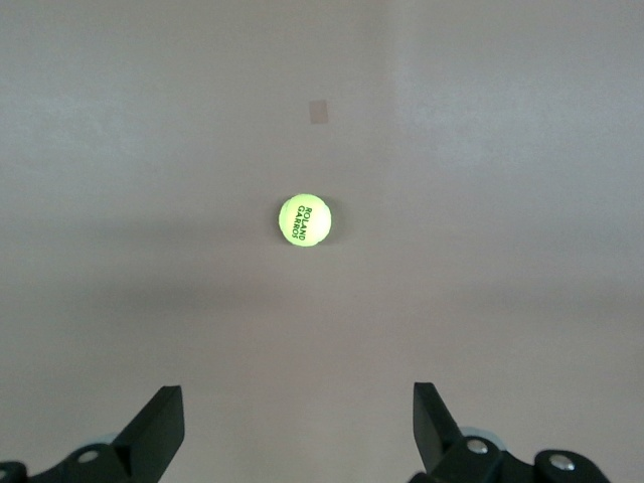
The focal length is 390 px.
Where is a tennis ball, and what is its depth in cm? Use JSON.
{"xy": [305, 215], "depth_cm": 48.8}
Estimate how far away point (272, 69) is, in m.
0.512
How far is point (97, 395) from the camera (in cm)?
59.9
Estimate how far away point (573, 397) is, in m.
0.612
